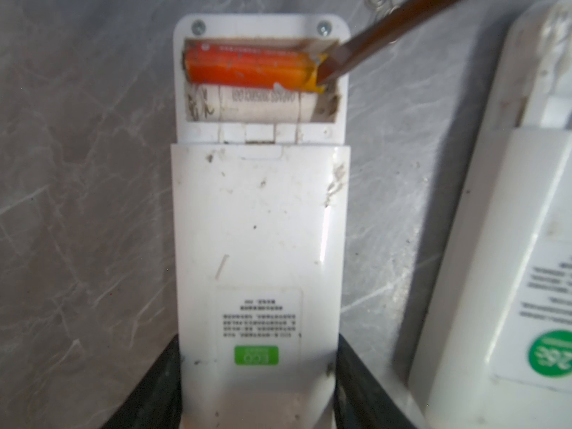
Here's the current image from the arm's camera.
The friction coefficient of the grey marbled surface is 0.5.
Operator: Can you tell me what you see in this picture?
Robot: Two white remote controls lie on a surface, and a thin brown object is touching an orange battery in the one in the middle.
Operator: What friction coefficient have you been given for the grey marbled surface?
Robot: The friction coefficient of the grey marbled surface is 0.5.
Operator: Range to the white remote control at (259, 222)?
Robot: I'd say 7.5 cm.
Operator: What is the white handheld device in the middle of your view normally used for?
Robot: It is normally used to operate an appliance from a distance.
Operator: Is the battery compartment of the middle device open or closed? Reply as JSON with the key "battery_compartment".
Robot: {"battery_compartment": "open"}
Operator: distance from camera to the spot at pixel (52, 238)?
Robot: It's roughly 9.7 cm from the lens.
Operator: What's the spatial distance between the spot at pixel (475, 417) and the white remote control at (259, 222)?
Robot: Looks like 9.1 cm.
